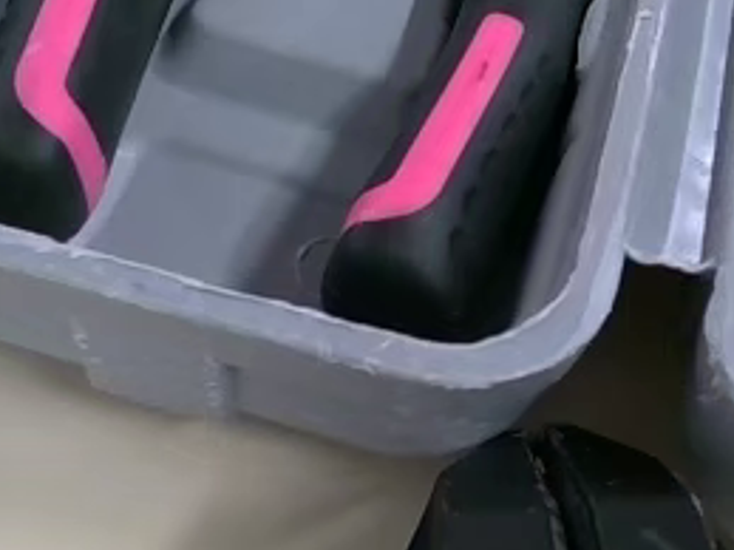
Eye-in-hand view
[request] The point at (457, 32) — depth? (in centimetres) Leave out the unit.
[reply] 10.5
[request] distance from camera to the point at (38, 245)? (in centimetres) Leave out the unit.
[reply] 8.2
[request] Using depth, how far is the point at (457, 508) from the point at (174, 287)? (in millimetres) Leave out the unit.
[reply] 26
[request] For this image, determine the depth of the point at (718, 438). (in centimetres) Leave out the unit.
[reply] 8.4
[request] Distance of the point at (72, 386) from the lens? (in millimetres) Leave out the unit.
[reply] 100
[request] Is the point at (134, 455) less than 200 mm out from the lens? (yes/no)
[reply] yes
